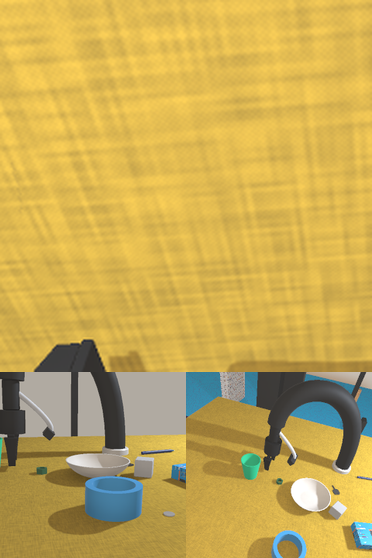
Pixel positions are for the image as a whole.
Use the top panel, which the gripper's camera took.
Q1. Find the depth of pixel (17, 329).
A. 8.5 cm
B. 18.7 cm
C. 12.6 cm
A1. C. 12.6 cm

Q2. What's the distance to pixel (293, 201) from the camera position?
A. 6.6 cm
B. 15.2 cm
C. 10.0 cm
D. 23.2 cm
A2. C. 10.0 cm

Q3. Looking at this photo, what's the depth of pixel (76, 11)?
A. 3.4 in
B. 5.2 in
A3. A. 3.4 in

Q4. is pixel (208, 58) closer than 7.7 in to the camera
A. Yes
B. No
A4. A. Yes

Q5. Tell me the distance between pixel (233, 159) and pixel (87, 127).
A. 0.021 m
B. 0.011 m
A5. A. 0.021 m

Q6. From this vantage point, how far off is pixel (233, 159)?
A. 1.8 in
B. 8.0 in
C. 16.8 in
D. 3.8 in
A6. D. 3.8 in

